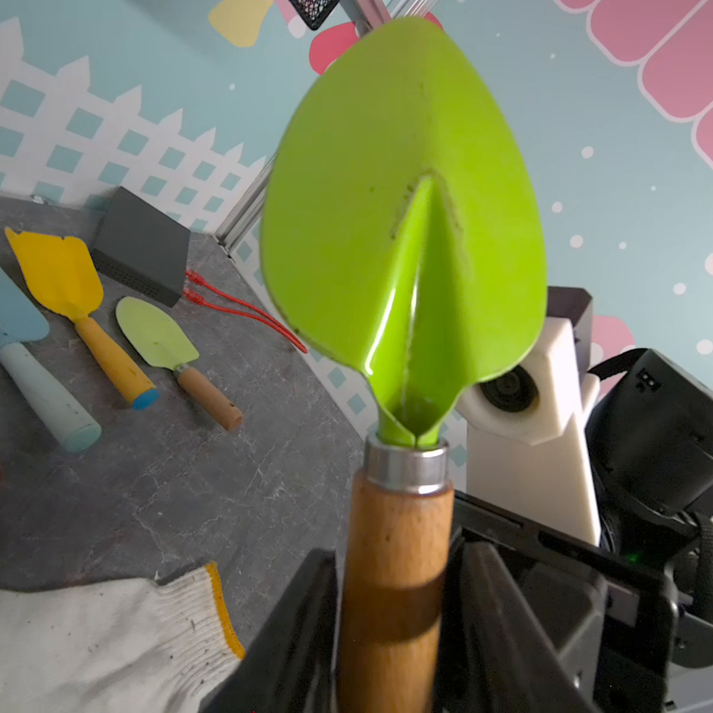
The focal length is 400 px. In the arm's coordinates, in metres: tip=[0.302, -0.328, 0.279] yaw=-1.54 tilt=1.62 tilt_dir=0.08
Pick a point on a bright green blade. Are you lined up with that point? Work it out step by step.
Bright green blade: at (403, 215)
Spot straight below the gripper: below the image
Offset right in the image: about -0.051 m
Offset up in the image: about 0.010 m
Image right, in the arm's axes = (cos(yaw), sin(yaw)) = (cos(-1.54), sin(-1.54)) = (0.031, -1.000)
Image up, in the arm's axes = (-sin(yaw), cos(yaw)) = (1.000, 0.031)
Move = offset right * image right + offset up * image up = -0.051 * (0.031, -1.000) + 0.010 * (1.000, 0.031) = (0.008, 0.051) m
Goal = tip + move = (0.302, -0.328) + (0.008, 0.051) = (0.310, -0.277) m
Distance to move = sqrt(0.008^2 + 0.051^2) = 0.052 m
Lined up (within 0.02 m)? 0.052 >= 0.02, so no
